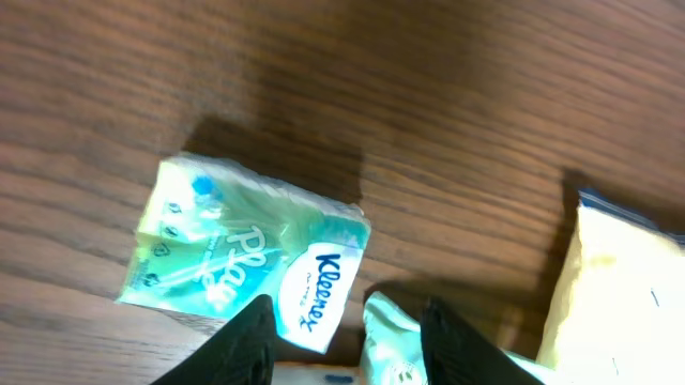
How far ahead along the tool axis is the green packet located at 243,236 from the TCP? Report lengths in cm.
1.8 cm.
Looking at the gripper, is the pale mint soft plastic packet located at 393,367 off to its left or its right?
Right.
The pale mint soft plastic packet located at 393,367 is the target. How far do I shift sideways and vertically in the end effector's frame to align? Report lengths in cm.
Right 2.0 cm / down 5.3 cm.
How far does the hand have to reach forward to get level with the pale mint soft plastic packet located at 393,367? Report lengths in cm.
2.4 cm.
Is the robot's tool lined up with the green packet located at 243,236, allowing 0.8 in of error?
No.
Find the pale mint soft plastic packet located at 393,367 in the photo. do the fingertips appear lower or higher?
Higher.
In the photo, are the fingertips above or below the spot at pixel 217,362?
Above.
